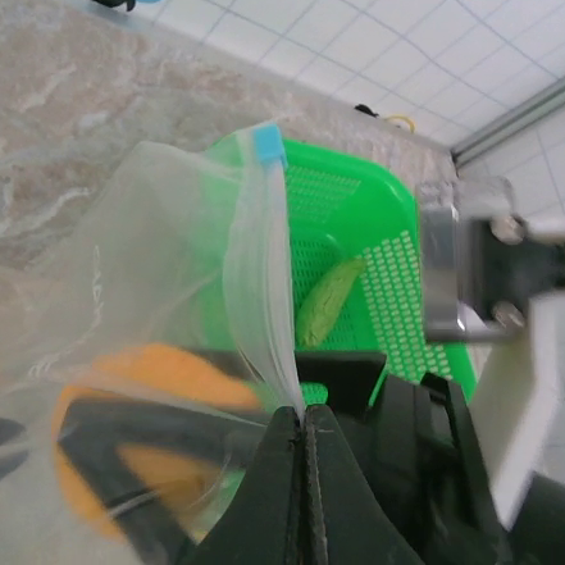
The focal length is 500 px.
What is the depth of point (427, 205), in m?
0.115
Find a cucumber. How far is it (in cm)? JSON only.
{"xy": [318, 314], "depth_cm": 46.8}
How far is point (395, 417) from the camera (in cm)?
14.1
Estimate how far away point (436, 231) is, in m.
0.114
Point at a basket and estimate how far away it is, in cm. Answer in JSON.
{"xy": [352, 209], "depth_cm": 54.0}
